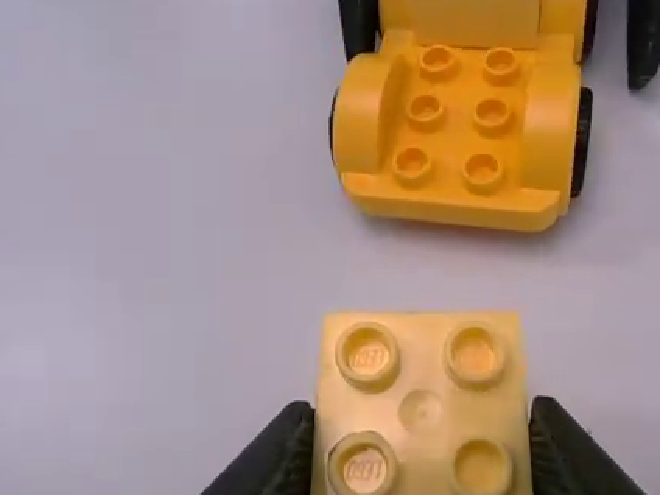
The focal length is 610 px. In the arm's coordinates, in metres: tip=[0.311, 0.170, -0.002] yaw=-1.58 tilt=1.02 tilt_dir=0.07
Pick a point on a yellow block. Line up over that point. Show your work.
Yellow block: at (421, 475)
Spot straight below the gripper: (425, 434)
Offset right in the image ≈ 0.001 m
Offset up in the image ≈ -0.007 m
Image right, in the arm's axes = (cos(yaw), sin(yaw)) = (cos(-1.58), sin(-1.58)) = (-0.009, -1.000)
Image up, in the arm's axes = (-sin(yaw), cos(yaw)) = (1.000, -0.009)
Move = offset right * image right + offset up * image up = 0.001 * (-0.009, -1.000) + (-0.007) * (1.000, -0.009) = (-0.007, -0.001) m
Target = tip + move = (0.311, 0.170) + (-0.007, -0.001) = (0.304, 0.169) m
Length of the move = sqrt((-0.007)^2 + (-0.001)^2) = 0.007 m
Lined up before moving (within 0.02 m)? 0.007 < 0.02, so yes
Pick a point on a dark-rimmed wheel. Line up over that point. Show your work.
Dark-rimmed wheel: at (579, 164)
Spot straight below the gripper: (425, 434)
Offset right in the image ≈ 0.033 m
Offset up in the image ≈ 0.059 m
Image right, in the arm's axes = (cos(yaw), sin(yaw)) = (cos(-1.58), sin(-1.58)) = (-0.009, -1.000)
Image up, in the arm's axes = (-sin(yaw), cos(yaw)) = (1.000, -0.009)
Move = offset right * image right + offset up * image up = 0.033 * (-0.009, -1.000) + 0.059 * (1.000, -0.009) = (0.059, -0.034) m
Target = tip + move = (0.311, 0.170) + (0.059, -0.034) = (0.370, 0.136) m
Length of the move = sqrt(0.059^2 + (-0.034)^2) = 0.068 m
Lined up before moving (within 0.02 m)? 0.068 >= 0.02, so no
